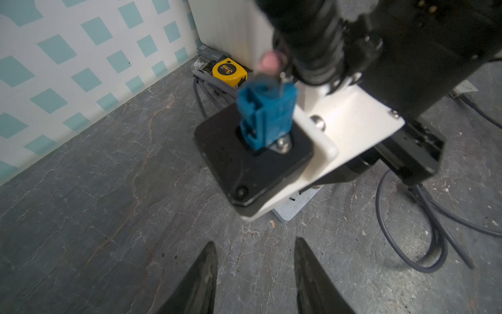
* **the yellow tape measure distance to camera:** 0.322 meters.
